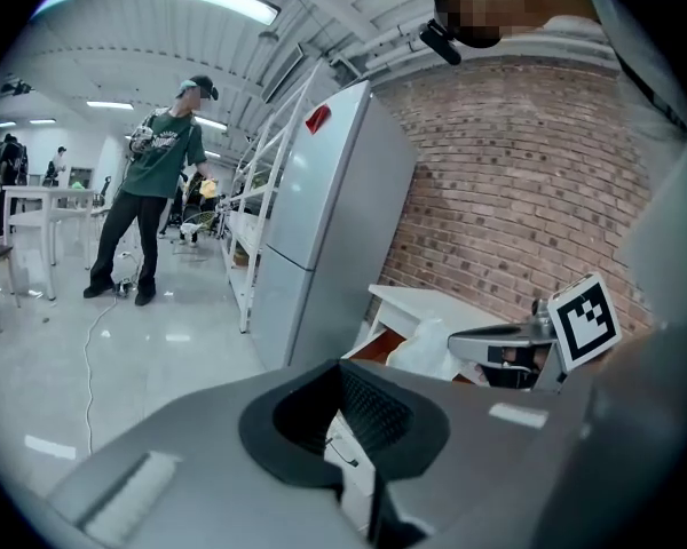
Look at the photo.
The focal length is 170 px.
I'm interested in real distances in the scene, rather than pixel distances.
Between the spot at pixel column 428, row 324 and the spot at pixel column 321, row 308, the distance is 605 mm.
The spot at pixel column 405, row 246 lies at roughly 1003 mm from the camera.
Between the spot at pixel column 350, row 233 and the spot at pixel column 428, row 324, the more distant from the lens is the spot at pixel column 350, row 233.
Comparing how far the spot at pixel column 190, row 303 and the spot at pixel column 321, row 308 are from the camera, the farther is the spot at pixel column 190, row 303.
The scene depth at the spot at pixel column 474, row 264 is 728 mm.
